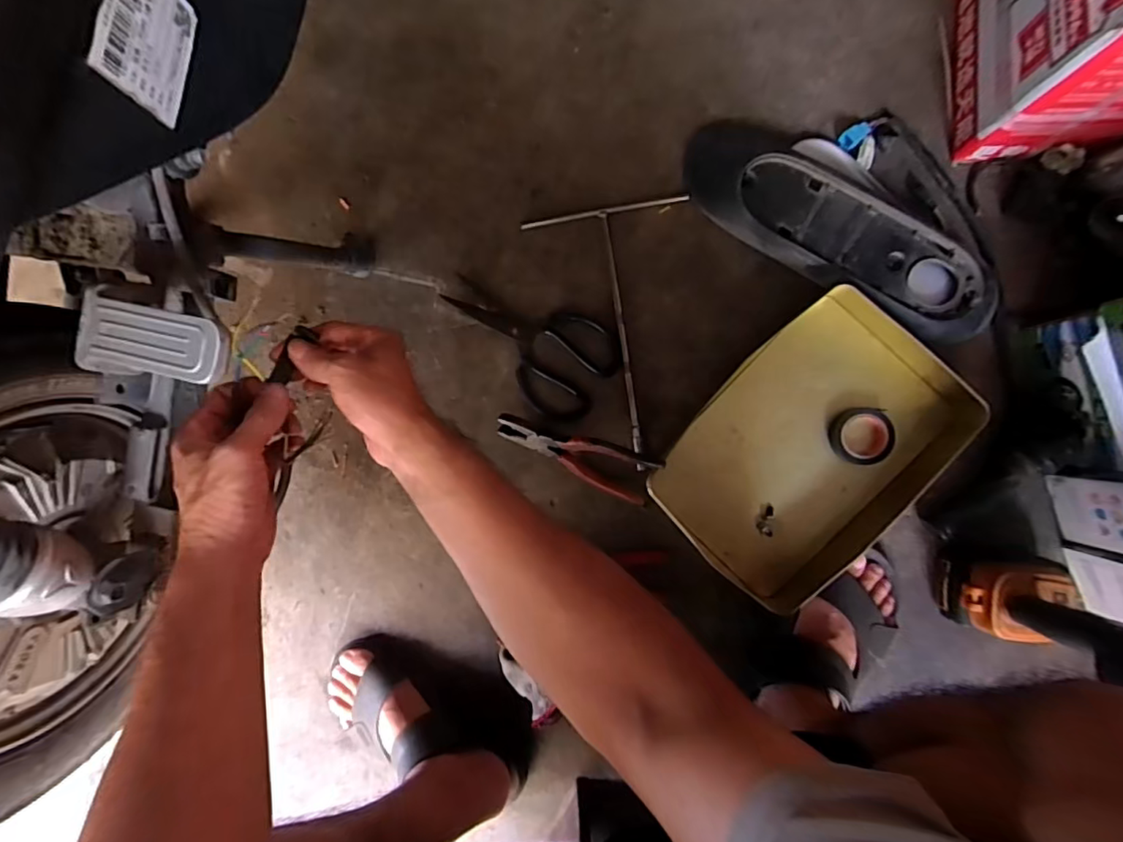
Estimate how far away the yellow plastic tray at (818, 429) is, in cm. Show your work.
Opposite edges: (917, 338), (708, 564)
Actual size across the line of sight ≈ 33.7 cm
Size in the image = √((917 - 708)² + (564 - 338)²) = 308 px
Focal length ≈ 550 px
Depth = focal length × actual size / size in the image = 550 × 33.7 / 308 = 60.2 cm
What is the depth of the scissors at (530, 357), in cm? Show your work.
Opposite edges: (443, 293), (551, 421)
Actual size across the line of sight ≈ 19.4 cm
Size in the image = √((551 - 443)² + (421 - 293)²) = 167 px
Depth = focal length × actual size / size in the image = 550 × 19.4 / 167 = 63.9 cm
